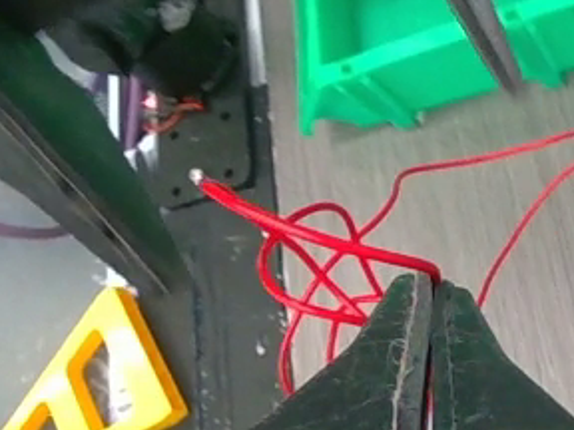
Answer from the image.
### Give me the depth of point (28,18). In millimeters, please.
221

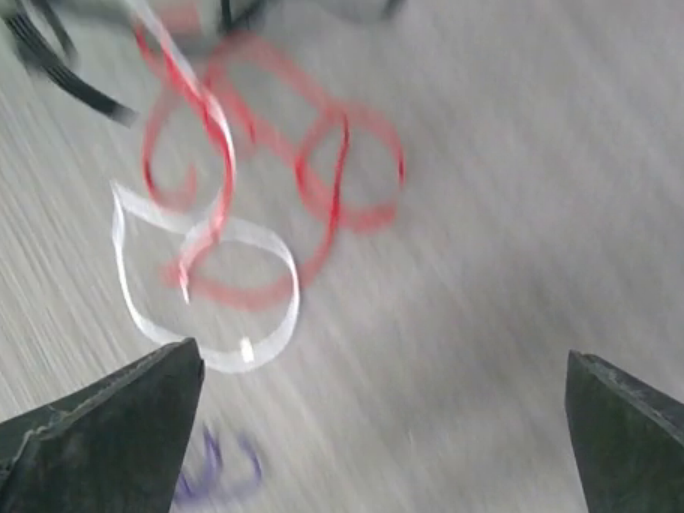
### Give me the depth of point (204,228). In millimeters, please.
303

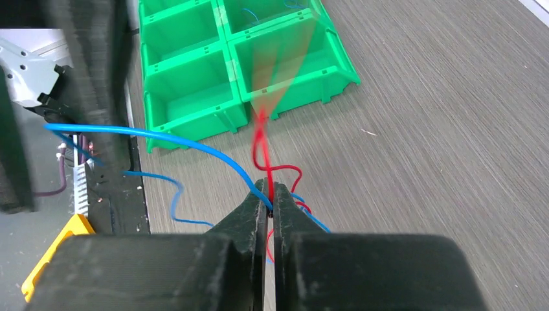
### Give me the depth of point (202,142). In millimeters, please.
483

